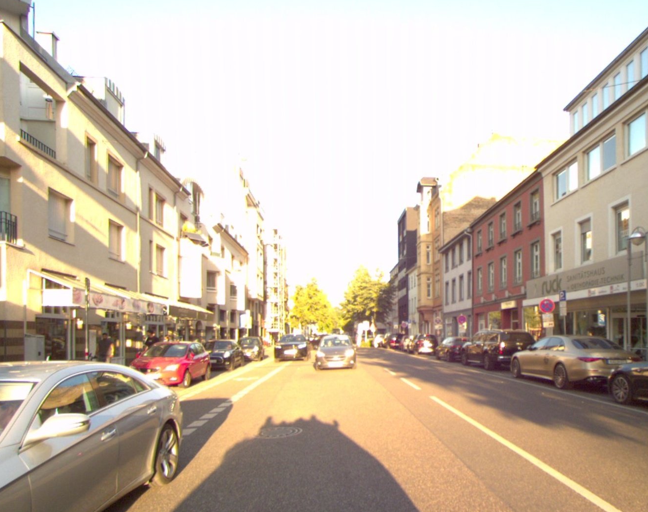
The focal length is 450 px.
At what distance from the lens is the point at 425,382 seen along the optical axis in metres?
13.6

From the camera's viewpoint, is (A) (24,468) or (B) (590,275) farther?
(B) (590,275)

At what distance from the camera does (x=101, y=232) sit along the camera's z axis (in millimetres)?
20098

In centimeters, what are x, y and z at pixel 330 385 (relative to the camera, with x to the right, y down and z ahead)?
(25, 395, 1335)

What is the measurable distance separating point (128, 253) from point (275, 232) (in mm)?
43452

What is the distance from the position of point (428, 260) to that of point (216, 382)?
1454 inches

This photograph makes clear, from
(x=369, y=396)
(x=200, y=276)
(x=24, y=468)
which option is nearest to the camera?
(x=24, y=468)

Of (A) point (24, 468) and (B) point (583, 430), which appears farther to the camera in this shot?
(B) point (583, 430)

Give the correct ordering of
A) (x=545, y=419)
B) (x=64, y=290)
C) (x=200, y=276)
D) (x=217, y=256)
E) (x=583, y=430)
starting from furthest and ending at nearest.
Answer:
(x=217, y=256)
(x=200, y=276)
(x=64, y=290)
(x=545, y=419)
(x=583, y=430)

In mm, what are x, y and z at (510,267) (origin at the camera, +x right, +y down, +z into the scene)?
(11407, 600, 25994)

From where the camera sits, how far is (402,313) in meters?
69.9

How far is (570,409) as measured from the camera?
8.24 m

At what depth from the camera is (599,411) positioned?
311 inches

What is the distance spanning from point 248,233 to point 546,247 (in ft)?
120

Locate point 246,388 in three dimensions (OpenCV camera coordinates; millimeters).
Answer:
(-2360, 4184, 14201)

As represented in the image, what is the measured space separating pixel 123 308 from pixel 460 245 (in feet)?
89.8

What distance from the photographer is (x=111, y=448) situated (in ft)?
12.4

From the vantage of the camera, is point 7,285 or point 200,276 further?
point 200,276

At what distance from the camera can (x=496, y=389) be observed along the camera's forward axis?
11.6 metres

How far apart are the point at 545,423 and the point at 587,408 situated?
7.17 feet

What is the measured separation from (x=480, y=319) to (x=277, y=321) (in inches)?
1567

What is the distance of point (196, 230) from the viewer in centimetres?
3495

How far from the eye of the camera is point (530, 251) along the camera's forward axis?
23291 millimetres
